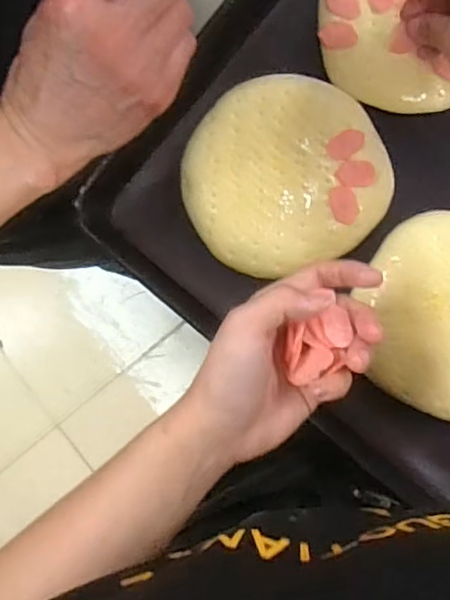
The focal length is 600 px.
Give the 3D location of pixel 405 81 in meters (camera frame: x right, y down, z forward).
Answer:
(0.139, -0.168, 0.448)

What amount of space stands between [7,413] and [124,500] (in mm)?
1284

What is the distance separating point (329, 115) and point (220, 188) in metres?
0.099

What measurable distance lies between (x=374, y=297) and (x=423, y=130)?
0.138m

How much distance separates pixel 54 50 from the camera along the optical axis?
0.321 metres

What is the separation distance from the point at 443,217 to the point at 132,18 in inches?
10.16

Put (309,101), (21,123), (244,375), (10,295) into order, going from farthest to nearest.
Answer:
(10,295)
(309,101)
(21,123)
(244,375)

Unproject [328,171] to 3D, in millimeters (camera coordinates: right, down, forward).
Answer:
(78, -96, 445)

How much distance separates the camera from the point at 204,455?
0.321 meters

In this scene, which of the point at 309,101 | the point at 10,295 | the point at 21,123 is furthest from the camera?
the point at 10,295

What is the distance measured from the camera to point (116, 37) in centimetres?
31.7

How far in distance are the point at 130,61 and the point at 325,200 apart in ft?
0.603

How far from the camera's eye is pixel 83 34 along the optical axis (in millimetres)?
312

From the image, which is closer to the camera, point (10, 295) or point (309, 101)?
point (309, 101)

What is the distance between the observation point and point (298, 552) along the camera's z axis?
0.851ft

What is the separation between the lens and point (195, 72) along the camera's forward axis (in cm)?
45.4

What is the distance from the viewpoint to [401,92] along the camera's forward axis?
0.452 meters

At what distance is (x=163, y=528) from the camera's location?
322 millimetres

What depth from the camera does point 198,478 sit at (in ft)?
1.065

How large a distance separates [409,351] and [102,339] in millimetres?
1081

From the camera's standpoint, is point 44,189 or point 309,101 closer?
point 44,189

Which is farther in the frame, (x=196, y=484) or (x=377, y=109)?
(x=377, y=109)

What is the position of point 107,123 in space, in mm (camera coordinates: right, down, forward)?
(-68, -104, 351)
